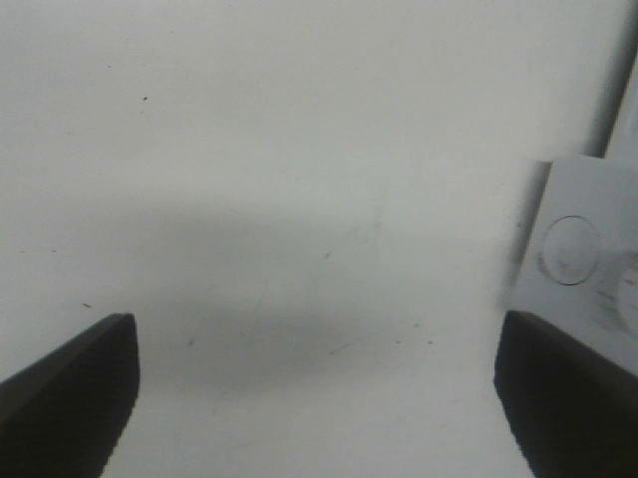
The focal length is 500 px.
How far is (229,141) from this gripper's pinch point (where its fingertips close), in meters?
0.141

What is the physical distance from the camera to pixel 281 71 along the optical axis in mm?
236

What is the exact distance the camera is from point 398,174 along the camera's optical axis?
268 mm

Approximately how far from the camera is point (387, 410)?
0.307 m

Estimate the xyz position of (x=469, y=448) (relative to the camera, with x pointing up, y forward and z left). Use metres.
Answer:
(-0.154, 0.336, -0.101)

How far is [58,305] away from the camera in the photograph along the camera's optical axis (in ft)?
0.762

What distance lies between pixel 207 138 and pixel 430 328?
17.1 cm

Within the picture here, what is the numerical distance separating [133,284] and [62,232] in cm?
3.9

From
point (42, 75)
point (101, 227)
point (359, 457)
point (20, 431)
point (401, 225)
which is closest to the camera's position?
point (20, 431)

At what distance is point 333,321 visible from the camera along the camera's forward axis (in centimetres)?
27.9

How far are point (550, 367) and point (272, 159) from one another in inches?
6.78

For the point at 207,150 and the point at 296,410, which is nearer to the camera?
the point at 207,150

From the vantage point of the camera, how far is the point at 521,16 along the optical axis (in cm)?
26.6

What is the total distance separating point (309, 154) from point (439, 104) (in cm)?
7.5

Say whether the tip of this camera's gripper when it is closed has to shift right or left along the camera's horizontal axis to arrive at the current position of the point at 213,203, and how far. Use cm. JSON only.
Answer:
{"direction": "left", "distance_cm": 5.1}

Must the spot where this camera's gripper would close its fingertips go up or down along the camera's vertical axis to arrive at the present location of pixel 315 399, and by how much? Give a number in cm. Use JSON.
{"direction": "down", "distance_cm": 7.3}

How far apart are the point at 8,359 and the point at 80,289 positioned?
4.6 cm

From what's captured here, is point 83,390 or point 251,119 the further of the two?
point 251,119

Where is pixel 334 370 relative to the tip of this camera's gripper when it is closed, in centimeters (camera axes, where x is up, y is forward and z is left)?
(-5.6, 16.7, -0.9)

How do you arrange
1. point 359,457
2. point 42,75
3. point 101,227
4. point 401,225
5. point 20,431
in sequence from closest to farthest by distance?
point 20,431, point 42,75, point 101,227, point 401,225, point 359,457

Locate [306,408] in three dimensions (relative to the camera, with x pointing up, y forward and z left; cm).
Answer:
(-11.0, 28.9, 0.7)

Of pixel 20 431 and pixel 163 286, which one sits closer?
pixel 20 431

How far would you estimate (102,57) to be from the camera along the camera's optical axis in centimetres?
21.2

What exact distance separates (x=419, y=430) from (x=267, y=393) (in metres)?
0.108

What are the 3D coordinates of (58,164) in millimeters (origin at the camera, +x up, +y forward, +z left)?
(24, 218, 113)

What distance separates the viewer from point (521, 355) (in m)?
0.109

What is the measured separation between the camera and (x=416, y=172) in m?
0.271
